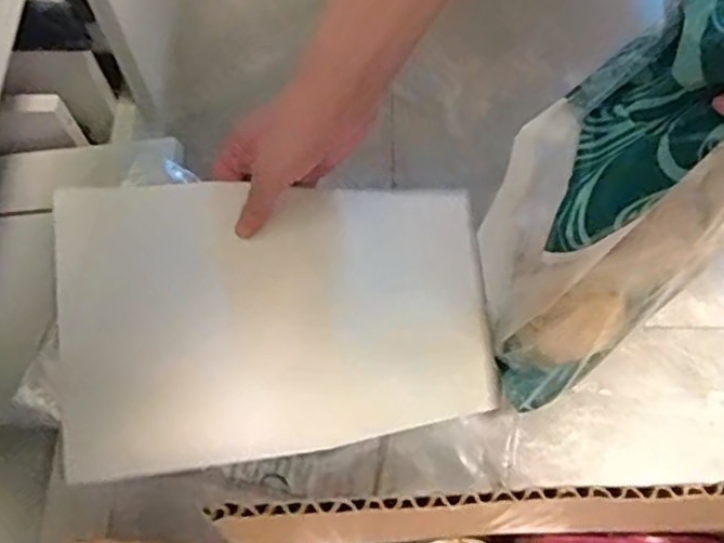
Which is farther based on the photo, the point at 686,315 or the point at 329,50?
the point at 686,315

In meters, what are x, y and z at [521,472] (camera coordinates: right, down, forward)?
(0.121, 0.153, 0.540)

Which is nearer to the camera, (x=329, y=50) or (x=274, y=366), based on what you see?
(x=329, y=50)

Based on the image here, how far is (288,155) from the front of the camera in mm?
417

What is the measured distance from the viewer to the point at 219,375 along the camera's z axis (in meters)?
0.443

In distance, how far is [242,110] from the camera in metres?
0.658

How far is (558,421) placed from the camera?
556 mm

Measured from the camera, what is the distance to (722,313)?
0.588 metres

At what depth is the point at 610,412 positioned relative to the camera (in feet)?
1.829

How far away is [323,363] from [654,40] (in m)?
0.268

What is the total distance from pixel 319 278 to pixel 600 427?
0.259 meters

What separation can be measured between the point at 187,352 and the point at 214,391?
0.098ft

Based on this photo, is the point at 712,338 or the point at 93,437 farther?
the point at 712,338

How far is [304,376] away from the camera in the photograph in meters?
0.456

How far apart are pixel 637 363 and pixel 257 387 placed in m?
0.314

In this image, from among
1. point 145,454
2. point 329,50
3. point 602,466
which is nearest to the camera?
point 329,50

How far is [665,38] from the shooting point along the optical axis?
1.029ft

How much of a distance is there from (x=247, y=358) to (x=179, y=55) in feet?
1.142

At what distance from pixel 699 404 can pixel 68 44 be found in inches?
21.20

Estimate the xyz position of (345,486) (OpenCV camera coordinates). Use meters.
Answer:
(-0.011, 0.145, 0.477)

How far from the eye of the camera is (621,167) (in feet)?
1.064

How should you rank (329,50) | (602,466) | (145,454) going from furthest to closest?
1. (602,466)
2. (145,454)
3. (329,50)

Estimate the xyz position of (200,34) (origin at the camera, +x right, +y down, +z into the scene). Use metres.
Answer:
(-0.156, -0.230, 0.675)
